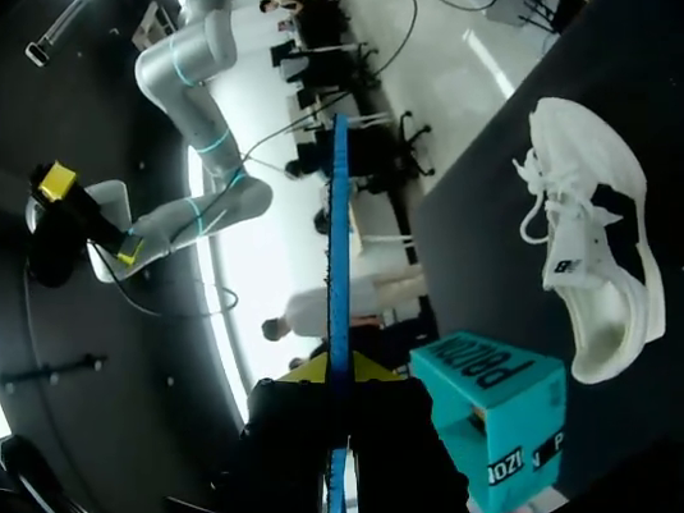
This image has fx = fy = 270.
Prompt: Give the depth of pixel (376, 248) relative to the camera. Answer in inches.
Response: 128.1

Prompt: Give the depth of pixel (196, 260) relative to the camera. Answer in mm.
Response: 2791

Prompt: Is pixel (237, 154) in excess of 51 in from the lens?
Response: No

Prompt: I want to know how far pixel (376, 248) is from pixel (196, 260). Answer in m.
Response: 2.150

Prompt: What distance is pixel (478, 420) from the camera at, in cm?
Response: 60.0

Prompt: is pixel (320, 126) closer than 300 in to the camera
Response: Yes

